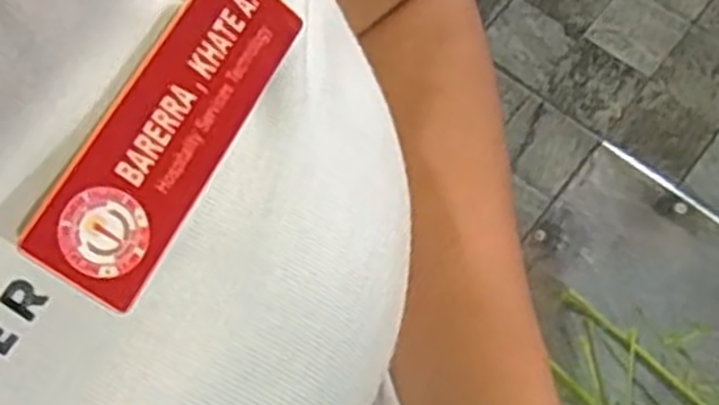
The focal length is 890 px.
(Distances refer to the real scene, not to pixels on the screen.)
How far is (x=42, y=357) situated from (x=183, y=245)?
0.030 metres

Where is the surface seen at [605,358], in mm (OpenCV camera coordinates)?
(134, 85, 484)

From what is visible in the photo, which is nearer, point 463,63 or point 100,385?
point 100,385

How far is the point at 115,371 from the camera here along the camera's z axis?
0.527 feet

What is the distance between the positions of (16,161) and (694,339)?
424 millimetres

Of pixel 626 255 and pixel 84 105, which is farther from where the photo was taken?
pixel 626 255

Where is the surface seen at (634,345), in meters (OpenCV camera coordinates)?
(0.147, 0.076, 0.474)

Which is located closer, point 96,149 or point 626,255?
point 96,149

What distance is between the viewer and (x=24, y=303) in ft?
0.508

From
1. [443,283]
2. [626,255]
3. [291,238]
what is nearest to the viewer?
[291,238]

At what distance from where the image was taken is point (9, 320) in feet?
0.506

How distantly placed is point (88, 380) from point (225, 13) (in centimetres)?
7.1

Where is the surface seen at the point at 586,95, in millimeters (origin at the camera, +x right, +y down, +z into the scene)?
(384, -181, 1479)

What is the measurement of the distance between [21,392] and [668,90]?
4.749 ft

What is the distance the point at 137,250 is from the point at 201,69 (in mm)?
36

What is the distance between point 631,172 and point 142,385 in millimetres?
421

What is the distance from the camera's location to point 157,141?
0.159m

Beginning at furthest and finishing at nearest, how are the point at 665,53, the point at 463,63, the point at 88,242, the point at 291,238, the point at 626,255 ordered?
the point at 665,53 > the point at 626,255 > the point at 463,63 > the point at 291,238 > the point at 88,242

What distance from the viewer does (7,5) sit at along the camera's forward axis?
0.488ft

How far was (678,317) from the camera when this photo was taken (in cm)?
49.3

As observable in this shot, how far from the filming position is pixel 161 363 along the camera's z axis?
0.538 ft

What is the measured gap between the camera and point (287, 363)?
0.178m

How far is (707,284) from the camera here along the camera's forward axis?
0.499 m
